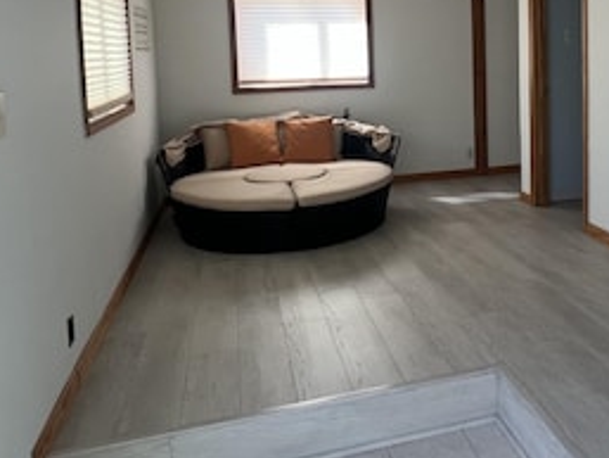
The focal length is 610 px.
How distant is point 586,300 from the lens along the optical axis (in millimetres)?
3053

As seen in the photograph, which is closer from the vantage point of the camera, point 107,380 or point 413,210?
point 107,380

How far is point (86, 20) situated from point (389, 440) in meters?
2.33

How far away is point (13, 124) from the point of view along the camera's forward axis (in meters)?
2.10

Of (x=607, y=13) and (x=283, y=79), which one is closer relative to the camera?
(x=607, y=13)

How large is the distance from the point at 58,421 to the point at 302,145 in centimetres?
310

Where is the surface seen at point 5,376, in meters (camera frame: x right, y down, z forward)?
(-0.80, 0.37, 2.08)

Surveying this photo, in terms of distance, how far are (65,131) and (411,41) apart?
386 centimetres

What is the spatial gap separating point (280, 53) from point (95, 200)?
2.99 metres

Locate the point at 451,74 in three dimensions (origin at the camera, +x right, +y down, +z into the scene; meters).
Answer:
(1.47, -1.54, 5.84)

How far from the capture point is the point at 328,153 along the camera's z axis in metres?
5.24

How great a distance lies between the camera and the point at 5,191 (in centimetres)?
206

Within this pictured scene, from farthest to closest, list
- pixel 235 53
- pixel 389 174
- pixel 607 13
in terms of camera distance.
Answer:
pixel 235 53
pixel 389 174
pixel 607 13

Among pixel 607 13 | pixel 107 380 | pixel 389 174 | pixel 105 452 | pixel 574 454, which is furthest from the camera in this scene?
pixel 389 174

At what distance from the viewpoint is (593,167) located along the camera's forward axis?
3.89 meters

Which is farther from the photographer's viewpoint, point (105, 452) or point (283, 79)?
point (283, 79)

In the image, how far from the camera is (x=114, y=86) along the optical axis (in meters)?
3.83

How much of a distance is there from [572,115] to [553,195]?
2.32 ft

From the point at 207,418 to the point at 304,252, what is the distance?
6.20 ft

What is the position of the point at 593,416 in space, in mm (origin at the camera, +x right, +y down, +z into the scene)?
(1010, 634, 2143)

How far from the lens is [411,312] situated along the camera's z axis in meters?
3.15

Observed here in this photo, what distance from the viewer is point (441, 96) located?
588 centimetres

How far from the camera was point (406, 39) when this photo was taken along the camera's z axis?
18.7ft
